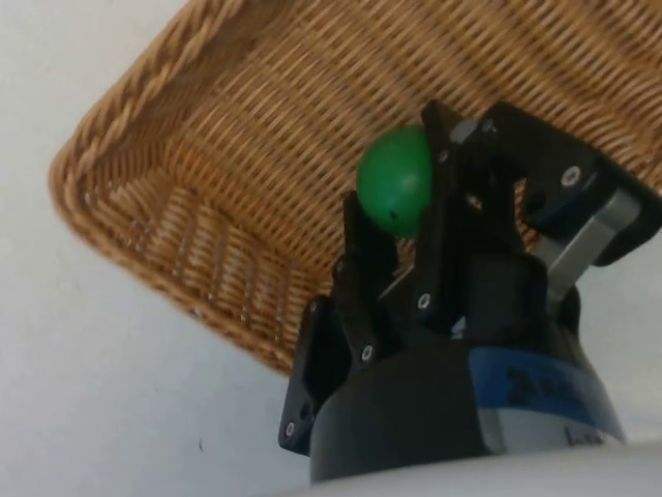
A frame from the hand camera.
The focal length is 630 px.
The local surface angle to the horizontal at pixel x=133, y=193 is 69°.
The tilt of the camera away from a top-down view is 37°.
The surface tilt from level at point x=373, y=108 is 2°.
